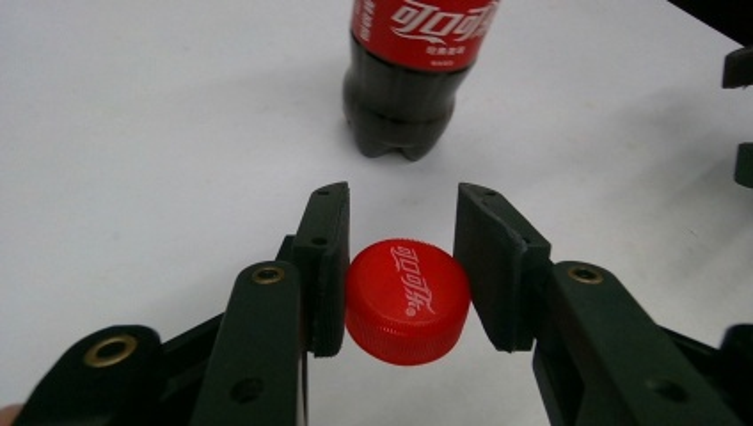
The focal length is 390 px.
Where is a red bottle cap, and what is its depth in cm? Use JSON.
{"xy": [405, 290], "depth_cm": 8.1}
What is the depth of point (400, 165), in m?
0.221
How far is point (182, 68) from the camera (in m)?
0.237
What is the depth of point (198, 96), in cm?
22.6
